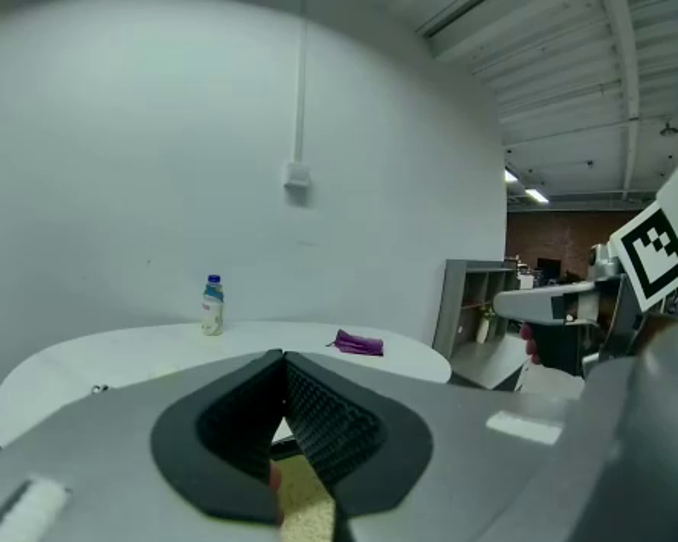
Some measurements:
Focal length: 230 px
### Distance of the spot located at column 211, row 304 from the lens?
about 25.8 in

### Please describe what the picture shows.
A black two-jawed gripper is seen in front of a white table bearing a bottle with a blue cap and a folded purple item, with a white wall behind and grey shelving to the right.

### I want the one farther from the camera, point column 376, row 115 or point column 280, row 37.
point column 376, row 115

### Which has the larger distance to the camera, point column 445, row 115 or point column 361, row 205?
point column 445, row 115

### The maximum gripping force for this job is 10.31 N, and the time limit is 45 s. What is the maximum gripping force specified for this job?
The maximum gripping force is 10.31 N.

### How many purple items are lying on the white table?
One

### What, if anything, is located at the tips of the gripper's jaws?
A pale yellow object

